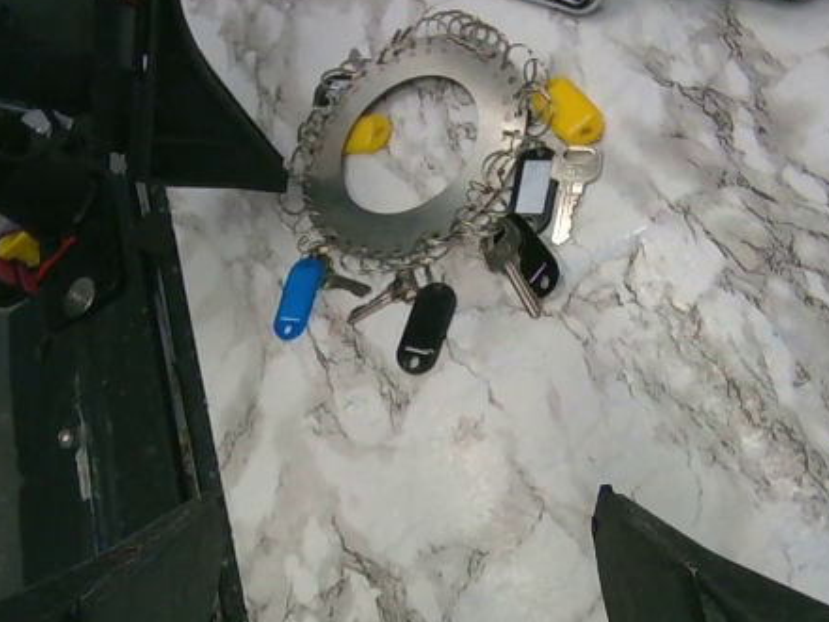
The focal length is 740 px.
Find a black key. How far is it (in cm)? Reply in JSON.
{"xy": [428, 321], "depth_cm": 36.7}
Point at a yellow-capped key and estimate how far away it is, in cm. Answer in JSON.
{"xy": [575, 119], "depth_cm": 36.3}
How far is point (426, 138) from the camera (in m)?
0.412
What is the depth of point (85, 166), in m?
0.521
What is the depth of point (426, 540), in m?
0.336
